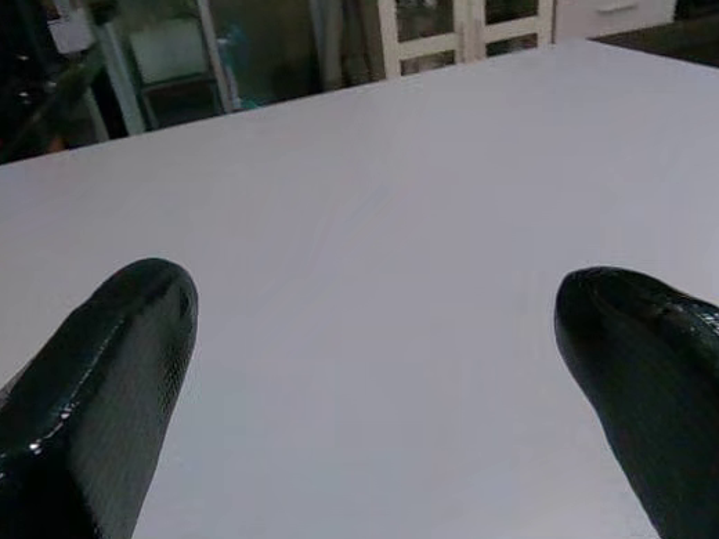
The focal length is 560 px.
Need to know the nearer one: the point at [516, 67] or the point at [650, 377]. the point at [650, 377]
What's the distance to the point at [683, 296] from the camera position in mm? 82 millimeters
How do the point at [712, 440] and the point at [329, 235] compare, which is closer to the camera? the point at [712, 440]
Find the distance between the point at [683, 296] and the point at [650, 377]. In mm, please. 13 millimeters
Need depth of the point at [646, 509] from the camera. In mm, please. 86 millimeters
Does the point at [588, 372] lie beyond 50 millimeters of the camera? yes
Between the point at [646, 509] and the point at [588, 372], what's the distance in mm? 21 millimeters
